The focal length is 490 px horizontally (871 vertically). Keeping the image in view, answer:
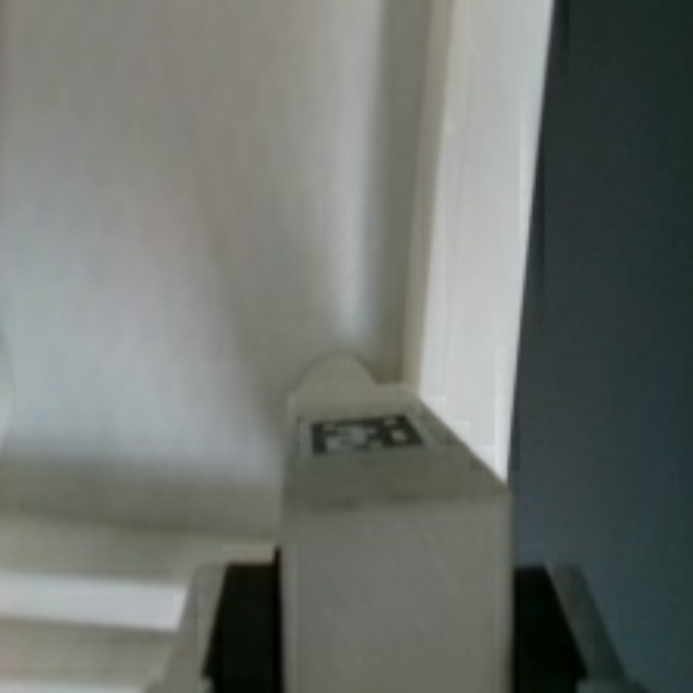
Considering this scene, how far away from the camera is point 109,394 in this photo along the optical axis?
0.149 m

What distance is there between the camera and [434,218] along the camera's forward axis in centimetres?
13.1

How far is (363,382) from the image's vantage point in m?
0.158

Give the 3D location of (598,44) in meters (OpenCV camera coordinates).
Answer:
(0.082, -0.055, 0.162)

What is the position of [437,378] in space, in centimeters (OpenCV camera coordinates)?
(2.4, 0.6, 13.4)

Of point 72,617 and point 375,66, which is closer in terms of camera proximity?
point 72,617

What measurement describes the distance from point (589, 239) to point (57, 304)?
170mm

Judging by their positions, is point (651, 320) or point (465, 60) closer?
point (465, 60)

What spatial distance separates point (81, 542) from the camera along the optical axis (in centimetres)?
14.8

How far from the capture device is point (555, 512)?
0.560ft

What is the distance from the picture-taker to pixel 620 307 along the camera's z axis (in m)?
0.169

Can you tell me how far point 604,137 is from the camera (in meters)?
0.165

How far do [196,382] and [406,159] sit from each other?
0.252 ft

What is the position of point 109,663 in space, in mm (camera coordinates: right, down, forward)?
(-63, 48, 129)

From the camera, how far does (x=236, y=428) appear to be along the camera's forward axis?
15.3cm

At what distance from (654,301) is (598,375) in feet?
0.081

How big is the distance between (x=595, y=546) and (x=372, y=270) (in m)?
0.097

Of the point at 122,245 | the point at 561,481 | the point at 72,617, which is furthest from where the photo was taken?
the point at 561,481

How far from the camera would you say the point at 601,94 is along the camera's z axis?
0.164 meters

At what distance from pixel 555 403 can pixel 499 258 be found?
2.07 inches

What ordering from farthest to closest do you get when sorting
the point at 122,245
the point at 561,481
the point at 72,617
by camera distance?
the point at 561,481
the point at 122,245
the point at 72,617

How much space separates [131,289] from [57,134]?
0.032 m

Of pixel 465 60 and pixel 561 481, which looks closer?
pixel 465 60
